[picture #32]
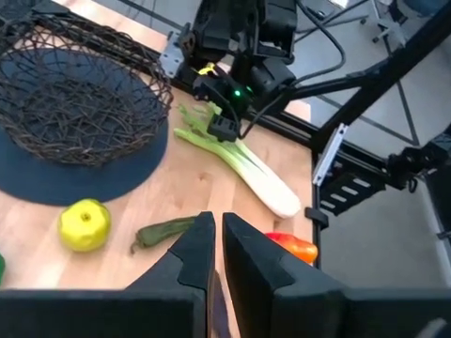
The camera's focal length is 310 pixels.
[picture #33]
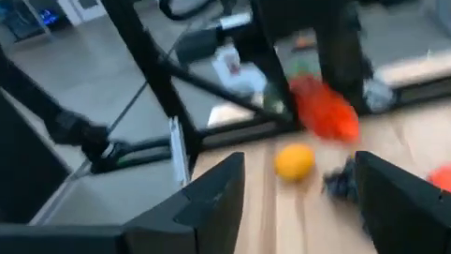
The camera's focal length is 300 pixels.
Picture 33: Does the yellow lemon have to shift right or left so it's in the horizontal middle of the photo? left
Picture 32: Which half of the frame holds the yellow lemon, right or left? left
